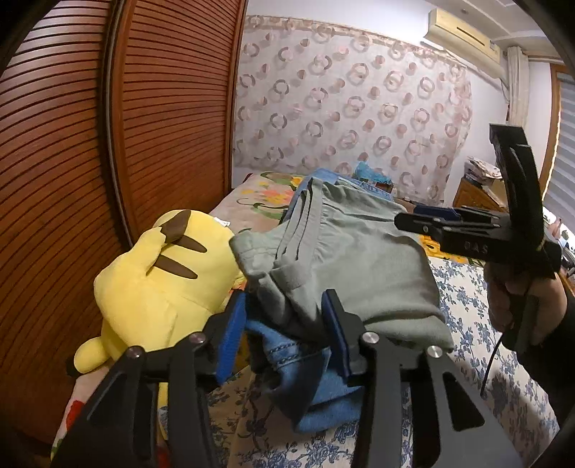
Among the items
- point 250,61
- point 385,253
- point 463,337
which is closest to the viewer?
point 385,253

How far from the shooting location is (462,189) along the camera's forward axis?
1658 mm

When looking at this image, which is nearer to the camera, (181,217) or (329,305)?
(329,305)

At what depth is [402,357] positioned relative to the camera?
0.213 feet

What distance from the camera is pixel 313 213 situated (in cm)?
19.6

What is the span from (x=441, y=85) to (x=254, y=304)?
230.8 cm

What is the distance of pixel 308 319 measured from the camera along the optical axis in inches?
3.91

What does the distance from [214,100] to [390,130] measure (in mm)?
1561

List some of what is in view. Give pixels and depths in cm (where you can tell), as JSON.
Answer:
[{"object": "slatted wooden wardrobe doors", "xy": [72, 162]}, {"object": "bed", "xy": [467, 302], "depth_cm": 25.1}, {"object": "ring-patterned curtain", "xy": [352, 115]}, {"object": "blue jeans", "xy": [316, 378], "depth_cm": 8.9}, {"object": "yellow plush toy", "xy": [158, 284], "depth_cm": 32.4}, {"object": "grey-green pants", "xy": [356, 266], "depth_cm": 14.9}]

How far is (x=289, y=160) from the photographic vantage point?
196.3 cm

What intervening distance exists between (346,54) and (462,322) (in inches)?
79.86

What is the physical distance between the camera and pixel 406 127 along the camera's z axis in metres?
1.581

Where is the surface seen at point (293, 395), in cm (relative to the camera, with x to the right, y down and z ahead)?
(0.4, 7.3, 8.4)

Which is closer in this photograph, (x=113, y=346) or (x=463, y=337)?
(x=463, y=337)

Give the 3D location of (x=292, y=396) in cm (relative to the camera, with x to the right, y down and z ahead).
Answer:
(0.3, 7.4, 8.4)

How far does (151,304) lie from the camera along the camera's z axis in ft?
0.916

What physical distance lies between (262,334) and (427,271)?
0.437 feet

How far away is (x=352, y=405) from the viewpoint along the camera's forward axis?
3.65 inches
